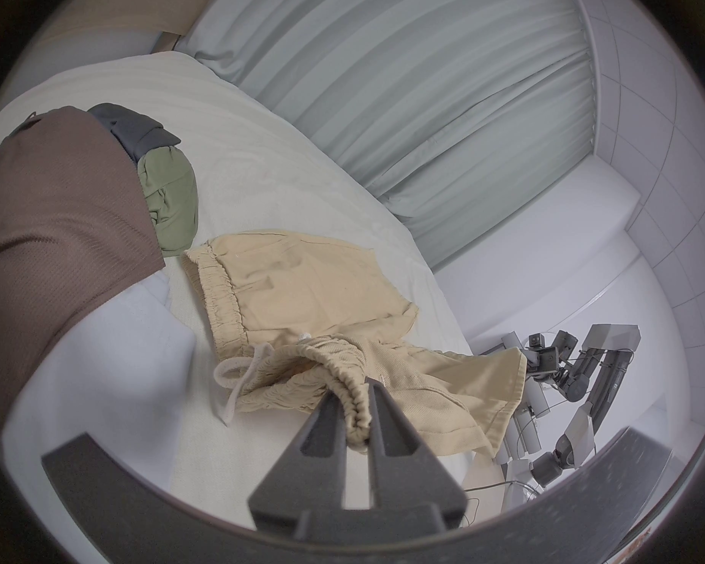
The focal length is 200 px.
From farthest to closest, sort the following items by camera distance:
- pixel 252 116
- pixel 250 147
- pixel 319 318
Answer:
pixel 252 116, pixel 250 147, pixel 319 318

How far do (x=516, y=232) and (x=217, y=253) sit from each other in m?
2.435

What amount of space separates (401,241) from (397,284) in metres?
0.559

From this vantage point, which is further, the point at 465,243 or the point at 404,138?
the point at 465,243

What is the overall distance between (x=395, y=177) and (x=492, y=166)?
0.855m

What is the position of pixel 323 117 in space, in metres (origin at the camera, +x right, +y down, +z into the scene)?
(-0.153, -0.872, 0.846)

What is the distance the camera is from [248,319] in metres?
0.168

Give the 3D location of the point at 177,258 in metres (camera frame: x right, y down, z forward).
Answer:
(-0.181, -0.024, 0.162)

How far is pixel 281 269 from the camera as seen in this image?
0.227 meters

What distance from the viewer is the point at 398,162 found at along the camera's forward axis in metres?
1.131

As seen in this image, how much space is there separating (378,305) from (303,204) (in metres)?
0.281

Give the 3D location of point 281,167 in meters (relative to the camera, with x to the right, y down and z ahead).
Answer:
(-0.184, -0.297, 0.448)

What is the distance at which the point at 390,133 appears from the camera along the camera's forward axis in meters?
0.991

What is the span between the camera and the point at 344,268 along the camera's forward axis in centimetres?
37.2

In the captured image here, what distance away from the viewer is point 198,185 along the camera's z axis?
8.41 inches

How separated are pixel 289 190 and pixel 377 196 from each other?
1060 mm

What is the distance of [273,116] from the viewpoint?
681 millimetres

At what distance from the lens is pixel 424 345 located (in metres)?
0.494

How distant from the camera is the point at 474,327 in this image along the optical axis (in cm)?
188.2

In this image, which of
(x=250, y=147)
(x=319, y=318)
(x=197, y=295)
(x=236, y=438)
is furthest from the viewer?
(x=250, y=147)

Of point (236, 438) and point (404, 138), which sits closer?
point (236, 438)

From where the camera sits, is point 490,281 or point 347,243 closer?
point 347,243

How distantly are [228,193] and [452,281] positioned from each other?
7.316ft
